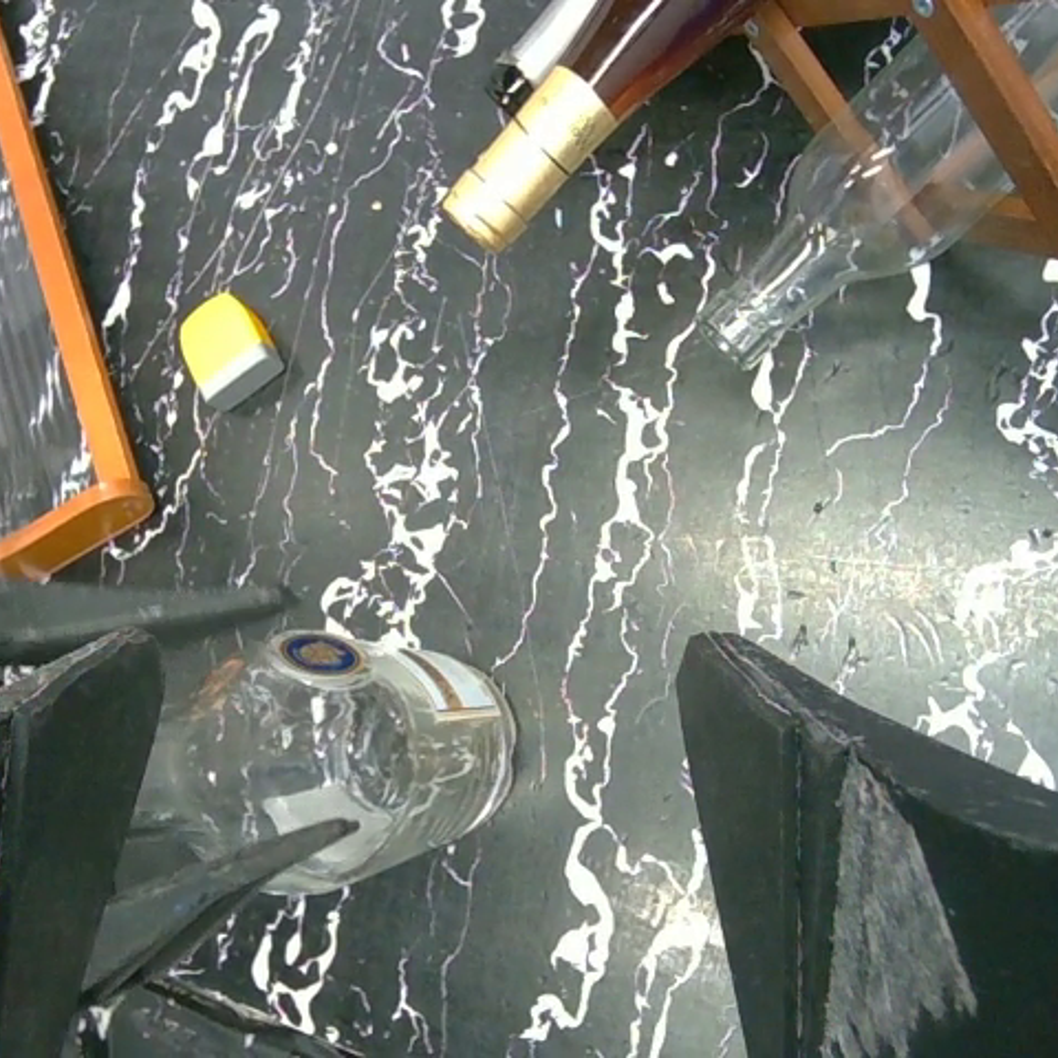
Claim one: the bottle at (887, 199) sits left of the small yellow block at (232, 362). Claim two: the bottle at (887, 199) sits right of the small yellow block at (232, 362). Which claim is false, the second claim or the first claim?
The first claim.
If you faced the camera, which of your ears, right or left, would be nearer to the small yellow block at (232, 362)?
Right.
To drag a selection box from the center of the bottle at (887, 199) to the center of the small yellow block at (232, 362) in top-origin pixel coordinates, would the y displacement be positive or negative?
Positive.
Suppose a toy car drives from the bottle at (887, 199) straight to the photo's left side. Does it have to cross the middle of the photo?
Yes.
